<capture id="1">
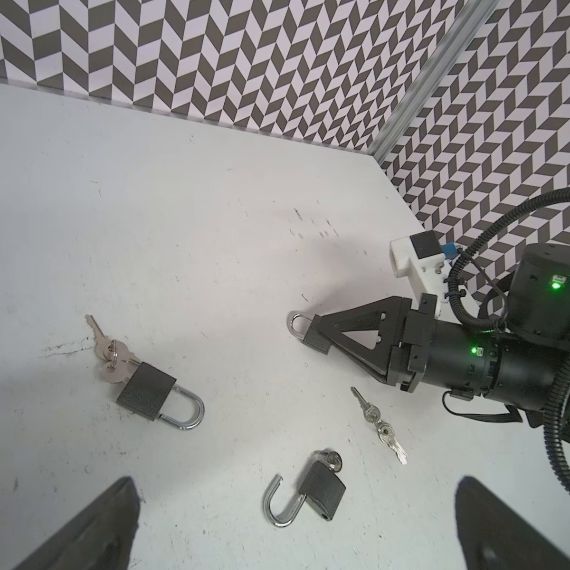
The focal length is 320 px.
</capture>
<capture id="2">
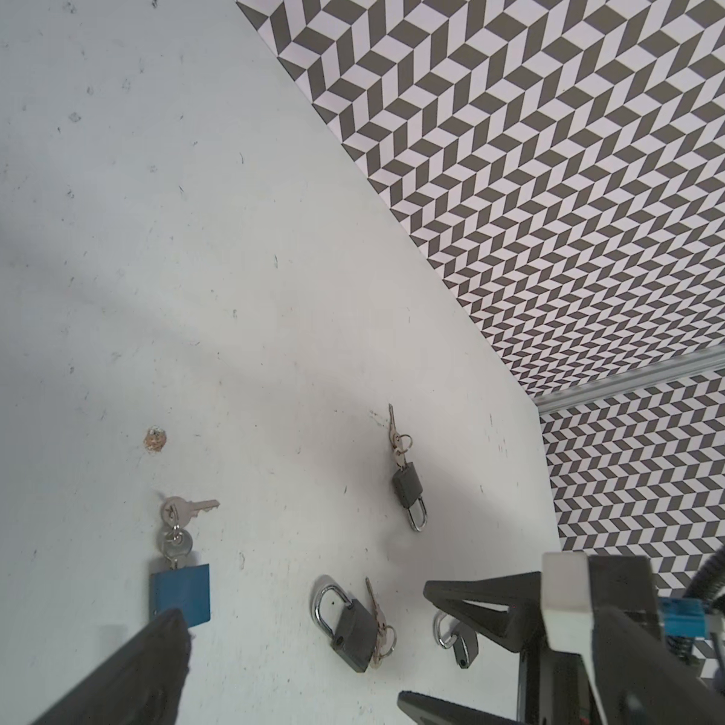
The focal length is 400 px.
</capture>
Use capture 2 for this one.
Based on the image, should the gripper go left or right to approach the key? left
